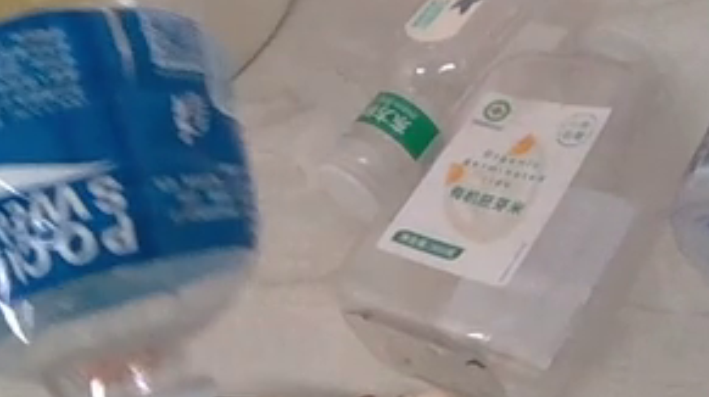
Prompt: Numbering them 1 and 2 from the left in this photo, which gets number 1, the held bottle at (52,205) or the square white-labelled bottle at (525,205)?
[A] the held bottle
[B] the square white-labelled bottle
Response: A

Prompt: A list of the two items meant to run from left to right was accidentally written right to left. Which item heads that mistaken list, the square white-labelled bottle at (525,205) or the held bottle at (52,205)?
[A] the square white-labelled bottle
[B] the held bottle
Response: A

